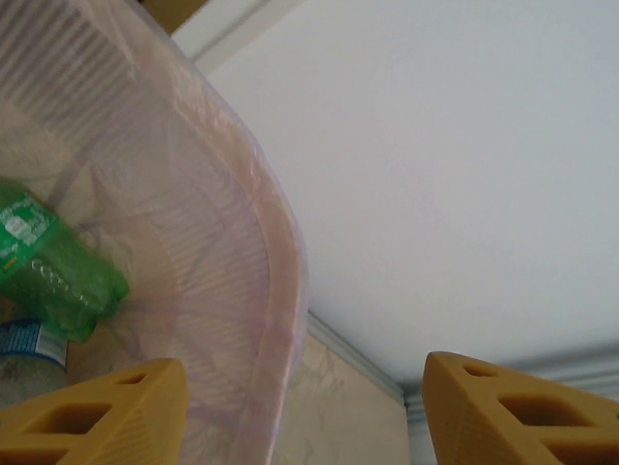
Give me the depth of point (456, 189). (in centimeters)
62.5 cm
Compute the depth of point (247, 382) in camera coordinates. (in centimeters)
21.3 cm
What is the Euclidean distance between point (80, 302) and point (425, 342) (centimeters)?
82.2 cm
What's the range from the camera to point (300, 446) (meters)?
0.640 m
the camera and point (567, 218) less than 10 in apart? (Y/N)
N
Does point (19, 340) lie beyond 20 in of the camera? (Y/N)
N
